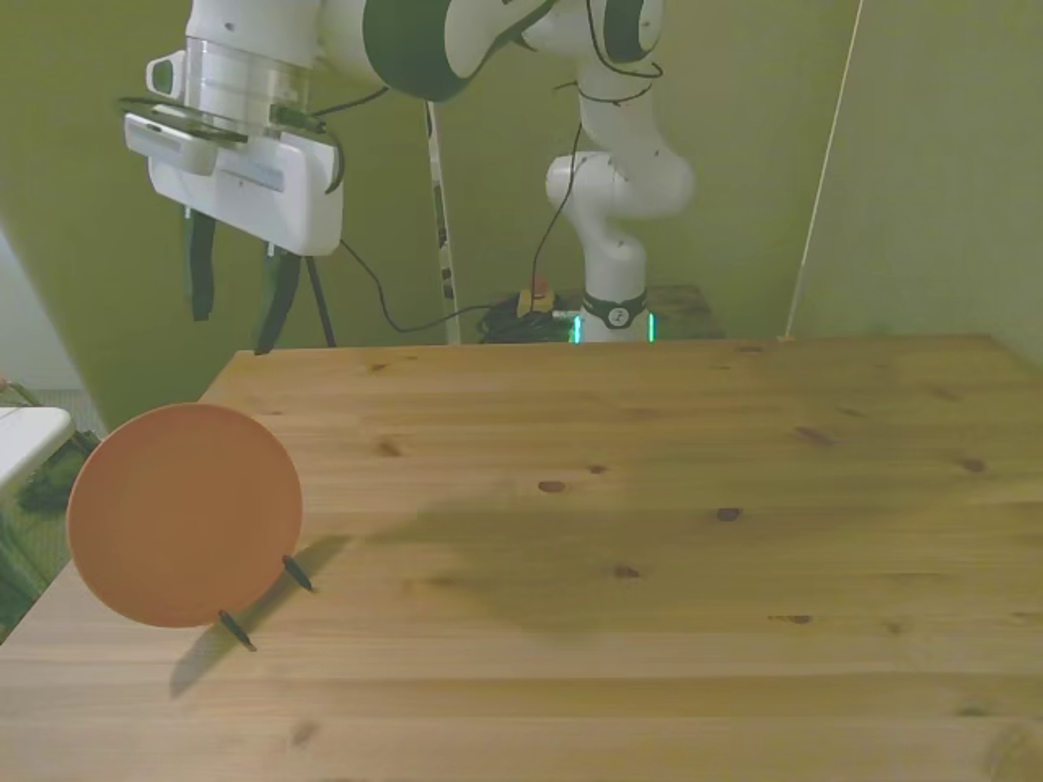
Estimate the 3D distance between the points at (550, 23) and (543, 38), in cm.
2.4
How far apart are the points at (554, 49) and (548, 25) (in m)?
0.034
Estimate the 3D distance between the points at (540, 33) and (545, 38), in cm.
0.8
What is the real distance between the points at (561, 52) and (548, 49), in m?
0.019
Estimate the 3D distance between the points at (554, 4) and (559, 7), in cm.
0.9
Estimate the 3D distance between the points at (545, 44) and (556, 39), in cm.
2.4
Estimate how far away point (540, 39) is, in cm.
80.5
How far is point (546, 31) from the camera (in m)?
0.788
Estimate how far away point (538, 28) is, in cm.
79.1
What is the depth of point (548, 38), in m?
0.795
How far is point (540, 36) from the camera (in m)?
0.800
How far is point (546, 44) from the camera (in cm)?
80.7
